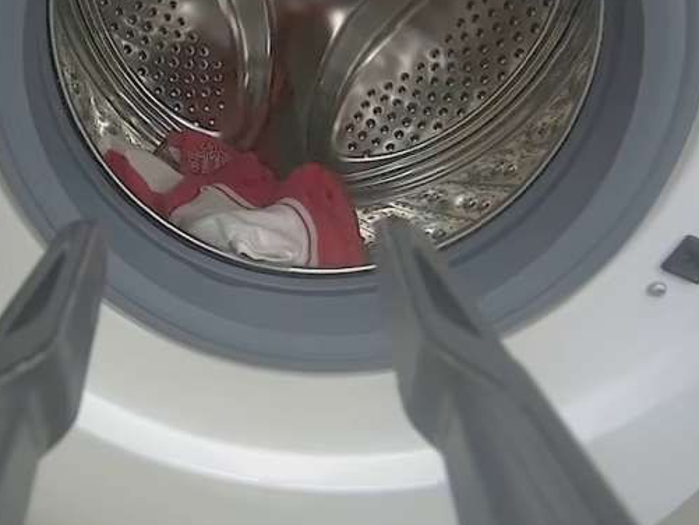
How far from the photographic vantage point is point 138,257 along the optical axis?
0.40 metres

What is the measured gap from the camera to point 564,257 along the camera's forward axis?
37.6cm

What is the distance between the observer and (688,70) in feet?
1.05

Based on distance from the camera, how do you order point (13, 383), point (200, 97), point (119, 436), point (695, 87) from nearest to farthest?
point (13, 383) < point (695, 87) < point (119, 436) < point (200, 97)

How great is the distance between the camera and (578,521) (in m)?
0.06

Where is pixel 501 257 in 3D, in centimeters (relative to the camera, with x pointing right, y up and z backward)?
(8.4, 0.3, -40.5)

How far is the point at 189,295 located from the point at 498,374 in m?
0.35

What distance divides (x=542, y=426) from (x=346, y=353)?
344 millimetres

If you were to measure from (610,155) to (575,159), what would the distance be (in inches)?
1.22

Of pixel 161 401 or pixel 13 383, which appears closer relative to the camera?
pixel 13 383

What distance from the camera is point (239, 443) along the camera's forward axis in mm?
455

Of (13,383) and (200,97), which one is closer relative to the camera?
(13,383)

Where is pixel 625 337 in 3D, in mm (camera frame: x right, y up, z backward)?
(149, -40, -406)

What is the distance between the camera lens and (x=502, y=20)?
2.311 feet

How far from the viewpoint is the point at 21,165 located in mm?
340

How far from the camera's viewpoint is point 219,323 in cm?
40.5

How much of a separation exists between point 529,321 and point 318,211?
8.26 inches

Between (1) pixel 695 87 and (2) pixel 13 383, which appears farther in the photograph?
(1) pixel 695 87

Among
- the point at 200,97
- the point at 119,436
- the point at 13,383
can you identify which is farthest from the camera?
the point at 200,97

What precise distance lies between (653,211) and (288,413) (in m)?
0.24

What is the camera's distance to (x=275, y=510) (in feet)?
1.53

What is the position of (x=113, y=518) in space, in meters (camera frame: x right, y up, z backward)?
(-0.163, -0.177, -0.476)

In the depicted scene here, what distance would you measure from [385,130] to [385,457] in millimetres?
402
